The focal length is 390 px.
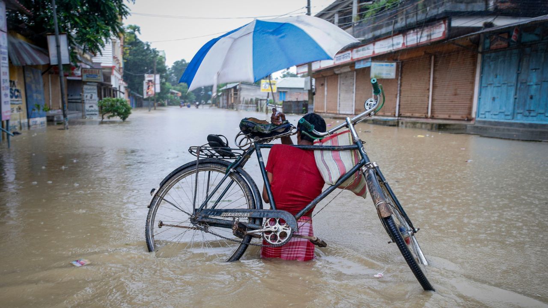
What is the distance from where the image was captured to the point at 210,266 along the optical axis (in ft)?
8.93

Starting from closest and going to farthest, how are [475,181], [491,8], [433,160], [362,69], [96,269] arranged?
[96,269] → [475,181] → [433,160] → [491,8] → [362,69]

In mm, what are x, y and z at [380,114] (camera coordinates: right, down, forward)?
(5937, -2177, 21781)

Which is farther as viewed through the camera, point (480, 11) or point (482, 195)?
point (480, 11)

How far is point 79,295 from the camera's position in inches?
88.8

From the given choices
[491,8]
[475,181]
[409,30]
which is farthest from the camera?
[409,30]

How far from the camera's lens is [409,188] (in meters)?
5.34

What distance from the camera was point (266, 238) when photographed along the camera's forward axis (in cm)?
267

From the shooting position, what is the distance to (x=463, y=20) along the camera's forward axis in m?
14.4

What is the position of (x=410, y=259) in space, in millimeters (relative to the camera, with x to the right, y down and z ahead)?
(767, 591, 2205)

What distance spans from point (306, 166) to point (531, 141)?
10751 mm

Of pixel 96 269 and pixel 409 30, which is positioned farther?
pixel 409 30

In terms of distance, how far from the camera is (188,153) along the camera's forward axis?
858 cm

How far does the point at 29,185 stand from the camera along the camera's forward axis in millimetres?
5395

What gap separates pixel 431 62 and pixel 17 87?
16257 millimetres

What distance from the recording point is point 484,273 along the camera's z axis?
275 centimetres

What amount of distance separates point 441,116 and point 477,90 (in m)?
2.26

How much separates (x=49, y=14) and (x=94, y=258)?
574 inches

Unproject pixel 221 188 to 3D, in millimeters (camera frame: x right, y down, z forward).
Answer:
(-447, 292, 3365)

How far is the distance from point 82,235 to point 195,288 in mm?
1701

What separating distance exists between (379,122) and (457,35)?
584cm

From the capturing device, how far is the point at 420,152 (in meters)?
8.92
